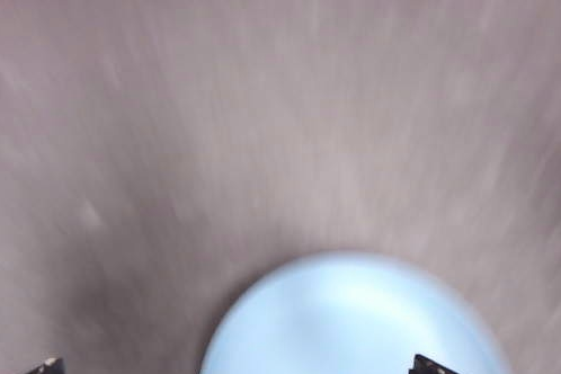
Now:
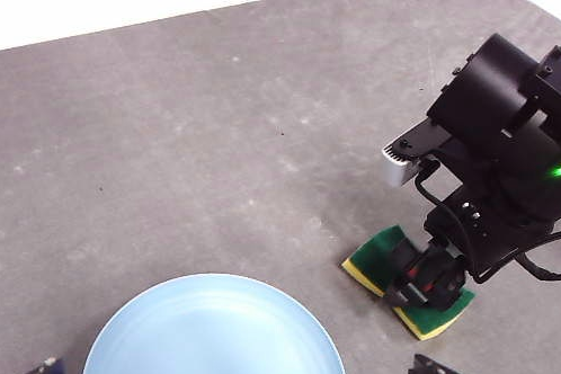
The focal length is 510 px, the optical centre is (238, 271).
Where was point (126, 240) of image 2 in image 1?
[246, 191]
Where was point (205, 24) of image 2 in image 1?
out of view
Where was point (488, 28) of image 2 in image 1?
out of view
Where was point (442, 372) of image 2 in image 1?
on the gripper
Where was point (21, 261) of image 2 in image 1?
[122, 212]
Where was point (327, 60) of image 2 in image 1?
out of view
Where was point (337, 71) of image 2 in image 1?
out of view
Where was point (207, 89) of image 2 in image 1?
out of view
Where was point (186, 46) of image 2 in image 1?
out of view
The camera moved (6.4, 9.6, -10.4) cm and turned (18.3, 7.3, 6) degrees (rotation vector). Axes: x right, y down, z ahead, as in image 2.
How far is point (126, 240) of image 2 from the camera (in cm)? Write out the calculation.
Match in image 1: (246, 191)
Lens distortion: small
With the camera's turn undone = (246, 191) rotated by (-18.3, -7.3, -6) degrees = (180, 358)
Shift in y = 358 − 240 = 118 px
Pixels from centre = 358 − 271 = 87 px
Depth = (focal length × move down − pixels from centre × move ahead) ÷ shift = (510 × 9.6 − 87 × (-10.4)) ÷ 118 = (4896 − (-904.8)) ÷ 118 = 5800.8 ÷ 118 = 49.2 cm
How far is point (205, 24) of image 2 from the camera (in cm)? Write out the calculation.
Match in image 1: out of view, so can't triangulate
Depth ≈ 74.6 cm
